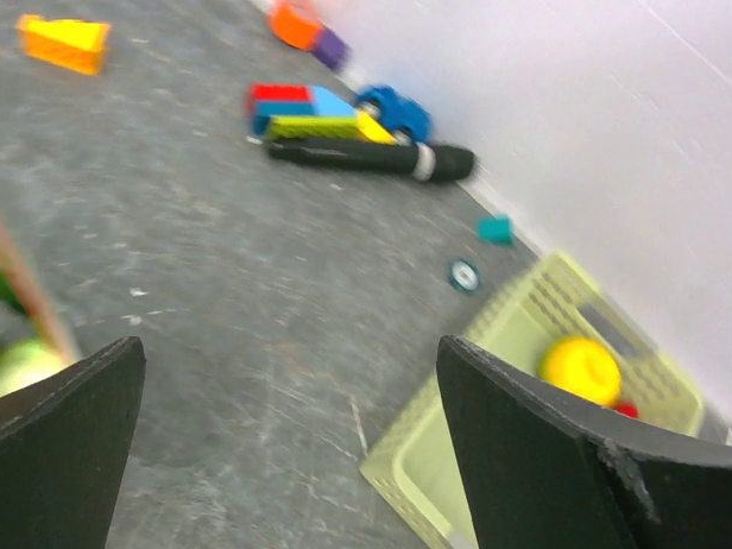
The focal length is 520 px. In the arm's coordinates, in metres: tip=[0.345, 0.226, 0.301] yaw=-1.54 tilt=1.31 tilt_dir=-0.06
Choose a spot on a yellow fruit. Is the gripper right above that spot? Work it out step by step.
Yellow fruit: pixel (582, 368)
Spot straight below the gripper: (178, 448)
Error right in the image ~ 0.370 m
Error up in the image ~ 0.080 m
Image right, in the arm's axes = (cos(yaw), sin(yaw)) = (cos(-1.54), sin(-1.54)) = (0.031, -1.000)
Image up, in the arm's axes = (-sin(yaw), cos(yaw)) = (1.000, 0.031)
Move = error right * image right + error up * image up = 0.370 * (0.031, -1.000) + 0.080 * (1.000, 0.031) = (0.091, -0.368) m
Target = tip + move = (0.345, 0.226) + (0.091, -0.368) = (0.436, -0.142) m
Distance to move = sqrt(0.091**2 + (-0.368)**2) = 0.379 m
Lined up (within 0.02 m)? 0.379 >= 0.02, so no
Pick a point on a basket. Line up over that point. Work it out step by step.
Basket: pixel (424, 458)
Spot straight below the gripper: (178, 448)
Error right in the image ~ 0.219 m
Error up in the image ~ -0.002 m
Image right, in the arm's axes = (cos(yaw), sin(yaw)) = (cos(-1.54), sin(-1.54)) = (0.031, -1.000)
Image up, in the arm's axes = (-sin(yaw), cos(yaw)) = (1.000, 0.031)
Move = error right * image right + error up * image up = 0.219 * (0.031, -1.000) + (-0.002) * (1.000, 0.031) = (0.005, -0.219) m
Target = tip + move = (0.345, 0.226) + (0.005, -0.219) = (0.350, 0.007) m
Distance to move = sqrt(0.005**2 + (-0.219)**2) = 0.219 m
Lined up before moving (within 0.02 m)? 0.219 >= 0.02, so no
